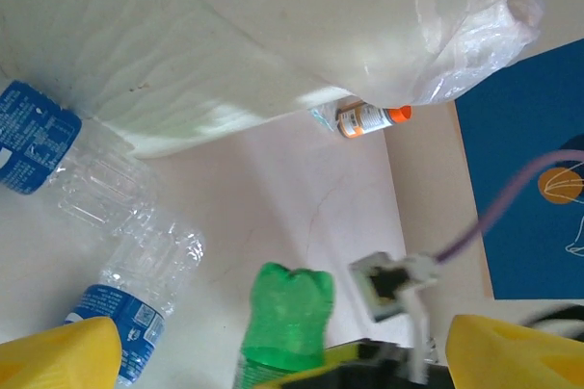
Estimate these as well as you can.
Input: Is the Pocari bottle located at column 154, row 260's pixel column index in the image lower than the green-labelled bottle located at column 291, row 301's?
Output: yes
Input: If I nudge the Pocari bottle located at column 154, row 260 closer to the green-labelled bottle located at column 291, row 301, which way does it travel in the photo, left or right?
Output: right
